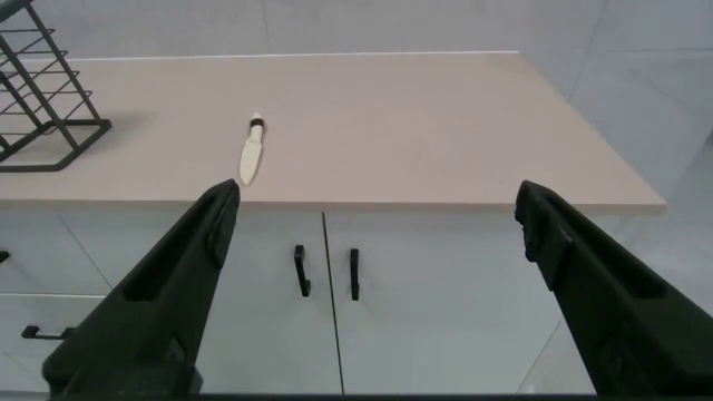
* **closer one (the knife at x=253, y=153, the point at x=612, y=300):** The point at x=612, y=300
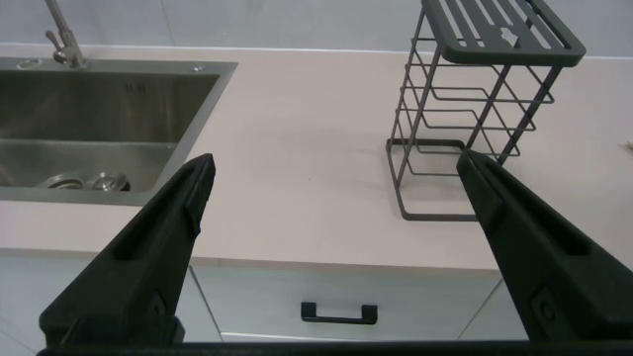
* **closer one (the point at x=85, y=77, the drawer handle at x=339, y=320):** The drawer handle at x=339, y=320
